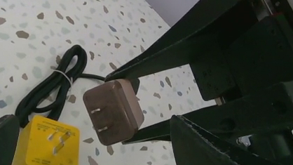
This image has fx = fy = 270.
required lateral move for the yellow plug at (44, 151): left
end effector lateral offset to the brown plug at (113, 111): right: 1.2 cm
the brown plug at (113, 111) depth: 18.6 cm
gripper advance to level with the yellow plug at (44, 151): 5.1 cm
